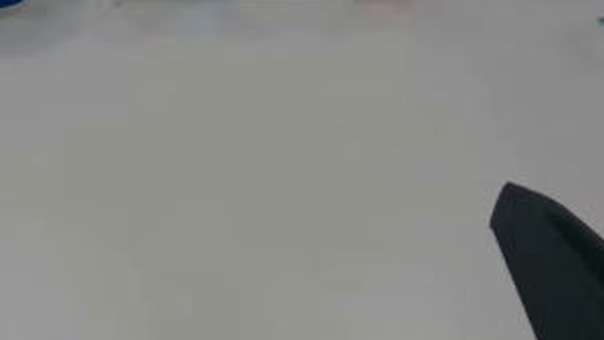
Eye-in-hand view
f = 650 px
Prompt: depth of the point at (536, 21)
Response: 21.1 in.

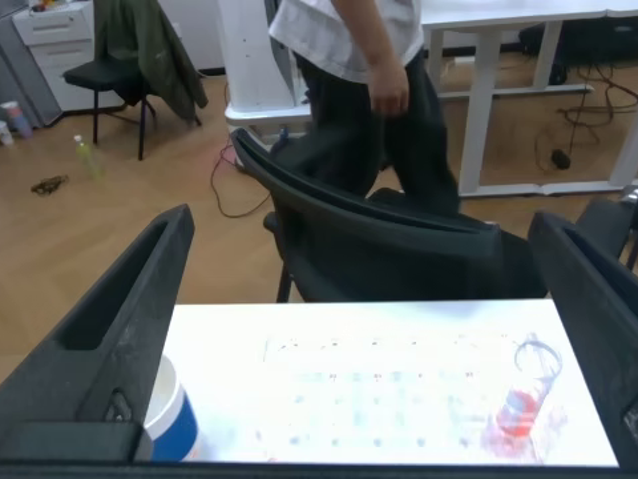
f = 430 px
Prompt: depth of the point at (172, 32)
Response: 86.3 in.

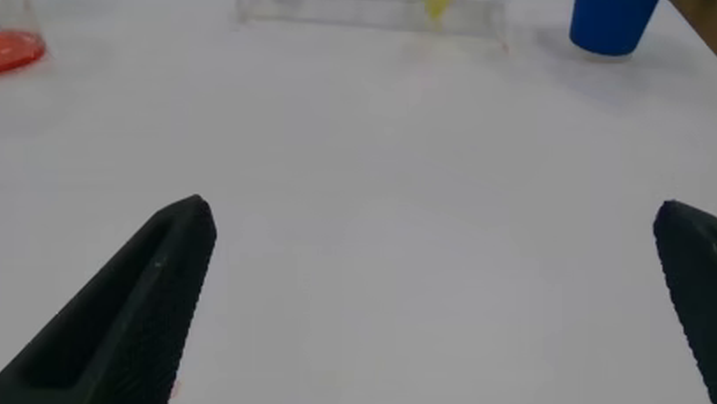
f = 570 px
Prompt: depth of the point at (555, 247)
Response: 12.3 in.

